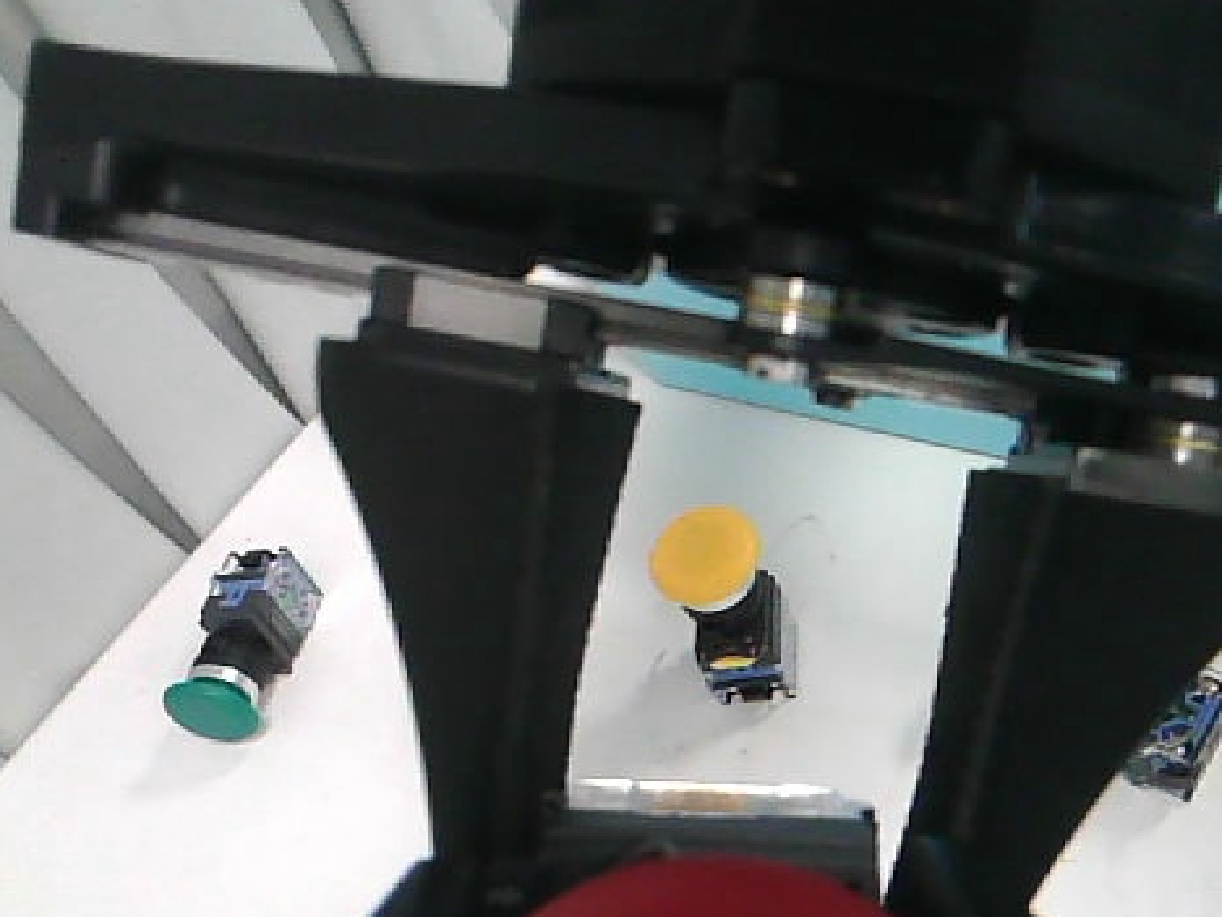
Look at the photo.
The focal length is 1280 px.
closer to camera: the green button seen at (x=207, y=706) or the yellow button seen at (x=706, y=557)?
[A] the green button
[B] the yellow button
[B] the yellow button
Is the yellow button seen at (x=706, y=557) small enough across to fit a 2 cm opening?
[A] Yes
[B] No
[B] No
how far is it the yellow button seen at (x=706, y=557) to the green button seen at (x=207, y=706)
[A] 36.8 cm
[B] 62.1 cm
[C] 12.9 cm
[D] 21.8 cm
[D] 21.8 cm
